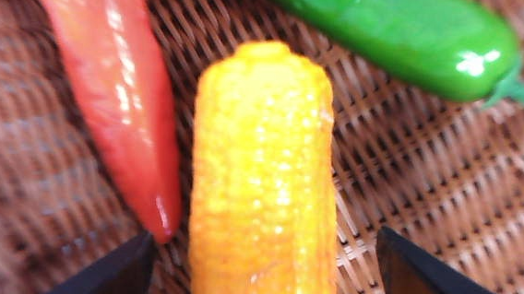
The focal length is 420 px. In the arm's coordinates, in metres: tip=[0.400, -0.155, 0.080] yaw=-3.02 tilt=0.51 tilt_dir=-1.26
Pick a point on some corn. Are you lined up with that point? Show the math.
Corn: at (262, 205)
Spot straight below the gripper: (270, 240)
Gap right in the picture ≈ -0.001 m
Gap up in the picture ≈ 0.010 m
Picture right, in the arm's axes = (cos(yaw), sin(yaw)) = (cos(-3.02), sin(-3.02)) = (-0.993, -0.121)
Picture up, in the arm's axes = (-sin(yaw), cos(yaw)) = (0.121, -0.993)
Move = gap right · picture right + gap up · picture up = -0.001 · (-0.993, -0.121) + 0.010 · (0.121, -0.993) = (0.002, -0.010) m
Goal = tip + move = (0.400, -0.155) + (0.002, -0.010) = (0.402, -0.165) m
Distance to move = √(0.002² + (-0.010)²) = 0.010 m
Lined up (within 0.02 m)? 0.010 < 0.02, so yes
